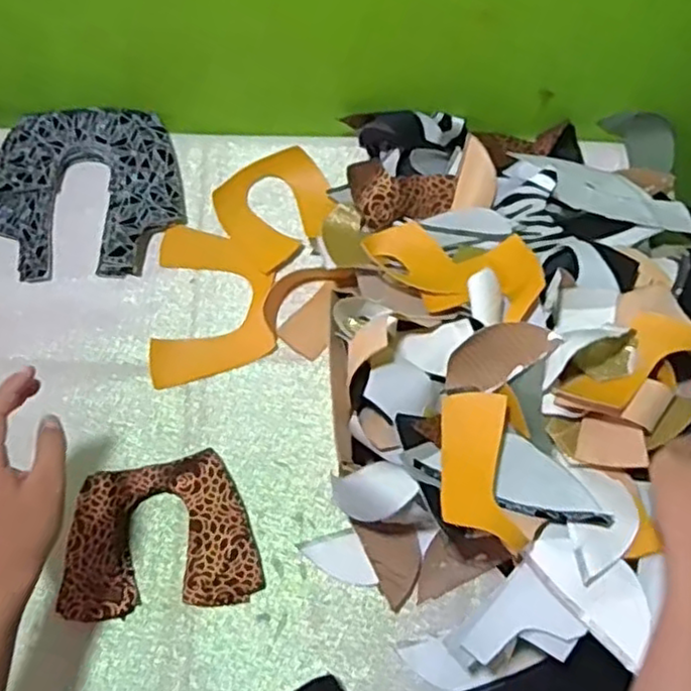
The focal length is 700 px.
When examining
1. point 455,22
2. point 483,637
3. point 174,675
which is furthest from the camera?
point 455,22

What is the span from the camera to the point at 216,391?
26.77 inches

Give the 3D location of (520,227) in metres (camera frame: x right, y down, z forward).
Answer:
(0.166, -0.112, 0.671)

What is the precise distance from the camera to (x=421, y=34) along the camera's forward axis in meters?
0.658

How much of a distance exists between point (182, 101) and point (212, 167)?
0.265 feet

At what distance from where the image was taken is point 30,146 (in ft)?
2.438

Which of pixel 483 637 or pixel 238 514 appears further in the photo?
pixel 238 514

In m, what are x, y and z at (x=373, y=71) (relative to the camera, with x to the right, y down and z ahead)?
(0.028, -0.276, 0.709)

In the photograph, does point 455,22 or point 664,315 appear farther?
point 455,22

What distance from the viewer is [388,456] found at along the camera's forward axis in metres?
0.561

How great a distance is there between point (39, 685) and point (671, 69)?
827 millimetres

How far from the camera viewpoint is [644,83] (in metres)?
0.735

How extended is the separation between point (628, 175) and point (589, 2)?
7.64 inches

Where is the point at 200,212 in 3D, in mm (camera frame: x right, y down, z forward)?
(-157, -143, 753)

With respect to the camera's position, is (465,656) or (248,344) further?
(248,344)

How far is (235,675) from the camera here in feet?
1.921

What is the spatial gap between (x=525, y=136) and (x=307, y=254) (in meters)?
0.282

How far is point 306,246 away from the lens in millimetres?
733

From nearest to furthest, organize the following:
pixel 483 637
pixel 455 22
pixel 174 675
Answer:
pixel 483 637 → pixel 174 675 → pixel 455 22

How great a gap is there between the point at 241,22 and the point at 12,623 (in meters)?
0.566

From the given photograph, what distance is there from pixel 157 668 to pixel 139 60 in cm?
59.1

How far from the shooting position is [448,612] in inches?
23.98

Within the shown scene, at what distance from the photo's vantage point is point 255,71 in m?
0.737
